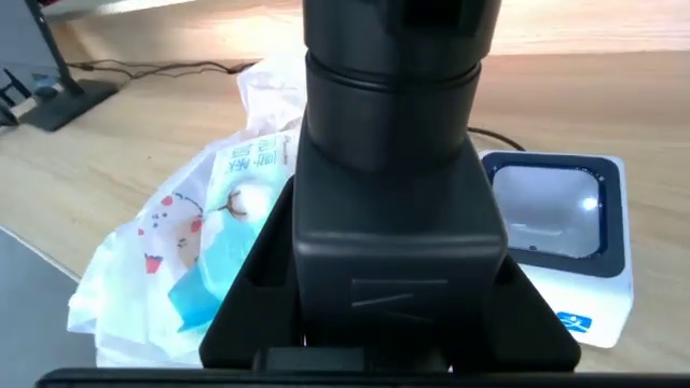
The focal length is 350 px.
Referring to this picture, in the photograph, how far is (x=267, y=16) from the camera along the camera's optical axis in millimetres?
655

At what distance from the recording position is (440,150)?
0.232 feet

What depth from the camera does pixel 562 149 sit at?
358 mm

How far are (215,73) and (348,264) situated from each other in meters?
0.802

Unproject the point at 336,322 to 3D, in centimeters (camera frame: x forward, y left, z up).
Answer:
(7.5, 0.2, -2.7)

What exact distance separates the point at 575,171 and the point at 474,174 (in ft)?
0.698

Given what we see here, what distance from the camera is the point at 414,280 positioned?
6.7 cm

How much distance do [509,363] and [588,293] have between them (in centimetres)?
17.5

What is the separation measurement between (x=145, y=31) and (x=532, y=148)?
3.016 ft

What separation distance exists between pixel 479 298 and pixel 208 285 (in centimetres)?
22.2

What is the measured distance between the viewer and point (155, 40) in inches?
33.96

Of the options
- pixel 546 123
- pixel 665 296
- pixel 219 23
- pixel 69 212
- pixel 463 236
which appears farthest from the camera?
pixel 219 23

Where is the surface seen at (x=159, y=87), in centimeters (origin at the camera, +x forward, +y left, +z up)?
(78.8, 42.1, 24.1)

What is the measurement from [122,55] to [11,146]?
370mm

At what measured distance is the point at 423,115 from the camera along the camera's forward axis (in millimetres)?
64

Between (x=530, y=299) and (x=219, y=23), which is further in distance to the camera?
(x=219, y=23)

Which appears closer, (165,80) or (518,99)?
(518,99)

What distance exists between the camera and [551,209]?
0.238m

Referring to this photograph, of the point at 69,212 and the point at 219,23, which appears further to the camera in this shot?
the point at 219,23

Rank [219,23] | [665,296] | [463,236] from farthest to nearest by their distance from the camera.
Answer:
[219,23] → [665,296] → [463,236]

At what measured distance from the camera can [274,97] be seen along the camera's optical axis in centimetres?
43.0

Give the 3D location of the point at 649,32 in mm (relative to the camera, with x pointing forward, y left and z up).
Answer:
(397, -344, 183)

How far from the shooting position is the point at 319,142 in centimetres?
7.5
